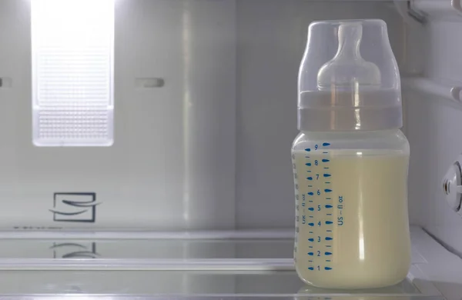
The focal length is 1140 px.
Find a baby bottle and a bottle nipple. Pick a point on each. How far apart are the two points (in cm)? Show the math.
Baby bottle: at (349, 158), depth ≈ 68.9 cm
Bottle nipple: at (349, 63), depth ≈ 71.9 cm
Difference across the image ≈ 6.0 cm
Depth difference = 71.9 - 68.9 = 3.0 cm
Total distance = sqrt(difference across the image^2 + depth difference^2) = sqrt(6.0^2 + 3.0^2) = 6.7 cm
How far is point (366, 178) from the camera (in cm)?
69.1
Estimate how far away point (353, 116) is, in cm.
68.4
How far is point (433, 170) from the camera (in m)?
0.89
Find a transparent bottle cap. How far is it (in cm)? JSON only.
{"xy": [349, 78], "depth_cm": 70.5}
